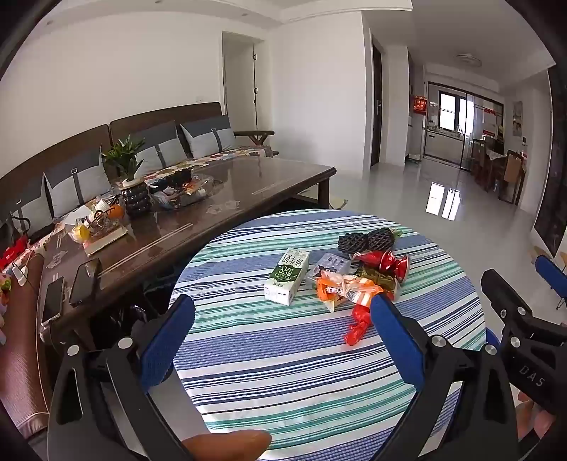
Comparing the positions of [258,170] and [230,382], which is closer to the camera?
[230,382]

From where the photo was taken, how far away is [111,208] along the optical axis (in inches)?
19.79

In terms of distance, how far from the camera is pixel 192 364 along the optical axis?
0.266 metres

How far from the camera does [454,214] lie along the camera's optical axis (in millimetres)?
1735

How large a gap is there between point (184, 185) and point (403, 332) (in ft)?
2.558

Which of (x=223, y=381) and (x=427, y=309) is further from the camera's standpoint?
(x=427, y=309)

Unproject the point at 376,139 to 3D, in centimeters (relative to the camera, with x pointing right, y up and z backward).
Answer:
(154.2, 164.5, -313.4)

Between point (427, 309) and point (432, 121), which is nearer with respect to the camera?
point (427, 309)

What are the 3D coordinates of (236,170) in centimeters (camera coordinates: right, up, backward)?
(-25.1, 35.7, -109.2)

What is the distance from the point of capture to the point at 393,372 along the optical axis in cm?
24.1

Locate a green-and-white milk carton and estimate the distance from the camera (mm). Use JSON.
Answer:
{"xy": [288, 276], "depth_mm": 388}

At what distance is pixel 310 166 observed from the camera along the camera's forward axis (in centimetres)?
109.0

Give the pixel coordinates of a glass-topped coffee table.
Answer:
(227, 198)

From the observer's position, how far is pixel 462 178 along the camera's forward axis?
9.969 feet

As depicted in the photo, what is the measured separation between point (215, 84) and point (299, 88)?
3.704ft

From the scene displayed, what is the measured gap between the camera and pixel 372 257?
1.289ft

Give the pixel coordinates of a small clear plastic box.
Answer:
(331, 264)

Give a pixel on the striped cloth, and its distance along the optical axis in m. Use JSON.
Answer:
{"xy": [284, 354], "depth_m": 0.288}

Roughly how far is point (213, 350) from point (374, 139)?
3.644 metres

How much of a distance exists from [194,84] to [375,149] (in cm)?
285.0

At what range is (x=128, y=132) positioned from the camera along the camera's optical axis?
1427 mm
